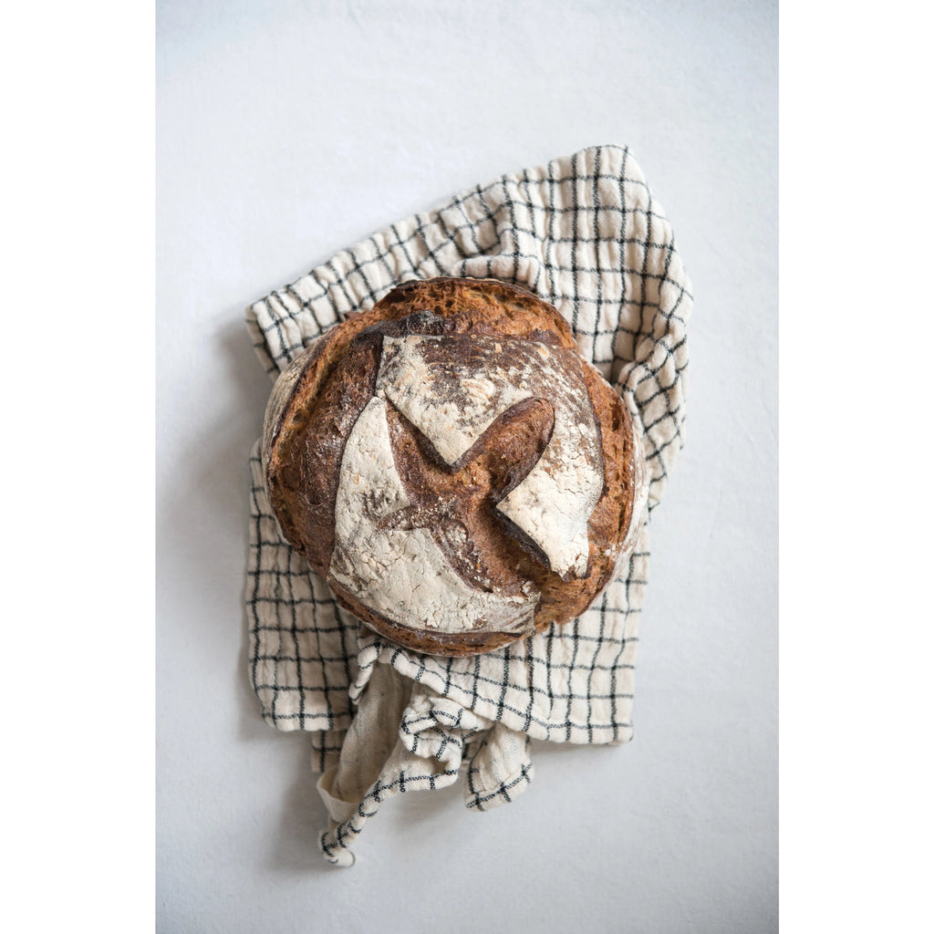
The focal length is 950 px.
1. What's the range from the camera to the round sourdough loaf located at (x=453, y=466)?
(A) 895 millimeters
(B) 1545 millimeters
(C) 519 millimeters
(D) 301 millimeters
C
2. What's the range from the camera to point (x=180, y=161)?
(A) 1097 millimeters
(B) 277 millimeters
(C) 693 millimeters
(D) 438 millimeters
C
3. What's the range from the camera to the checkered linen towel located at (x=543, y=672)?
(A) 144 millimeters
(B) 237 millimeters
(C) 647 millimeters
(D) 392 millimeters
C
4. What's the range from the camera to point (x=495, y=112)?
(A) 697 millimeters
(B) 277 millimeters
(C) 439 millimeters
A
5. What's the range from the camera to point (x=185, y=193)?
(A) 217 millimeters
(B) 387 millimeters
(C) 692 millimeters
C
